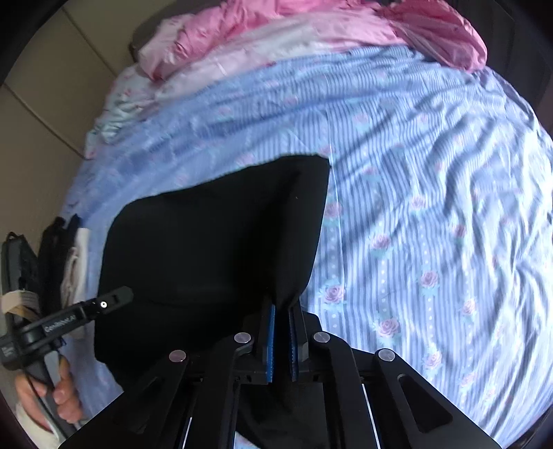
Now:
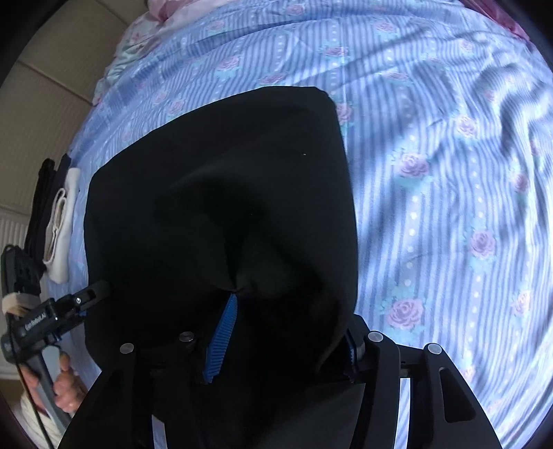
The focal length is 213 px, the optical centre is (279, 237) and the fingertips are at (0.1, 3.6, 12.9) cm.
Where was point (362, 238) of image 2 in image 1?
[354, 290]
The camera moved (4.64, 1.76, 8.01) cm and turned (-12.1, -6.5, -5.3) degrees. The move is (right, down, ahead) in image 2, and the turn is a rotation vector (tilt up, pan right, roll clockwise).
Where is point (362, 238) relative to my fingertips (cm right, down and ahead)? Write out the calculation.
In image 1: (354, 290)
Lens distortion: too large to triangulate
Depth: about 11.0 cm
Right of the camera: about 4.5 cm
Down from the camera: about 0.1 cm
Offset = (right, down, depth) - fingertips = (4.5, 0.1, 11.0) - (0.1, 3.6, 12.9) = (4.4, -3.5, -1.9) cm
Would the fingertips close on that exact spot? no
